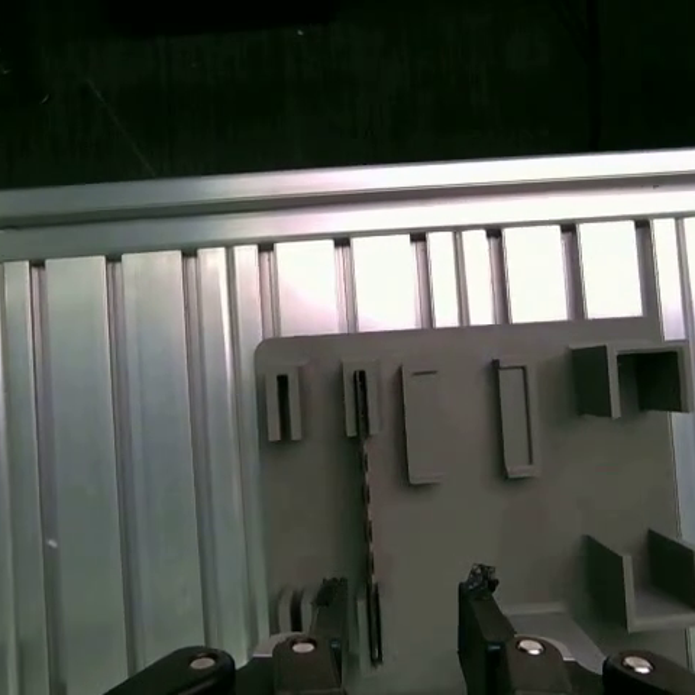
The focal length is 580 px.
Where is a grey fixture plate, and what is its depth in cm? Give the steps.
Location: (455, 506)
Edges: (265, 520), (675, 496)
Apparent size = √((675 − 265)² + (520 − 496)²) = 411 px
True size ≈ 20.7 cm
Distance = focal length × true size / apparent size = 580 × 20.7 / 411 = 29.2 cm
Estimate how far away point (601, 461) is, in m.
0.289
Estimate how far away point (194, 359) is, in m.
0.295
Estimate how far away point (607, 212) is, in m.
0.301
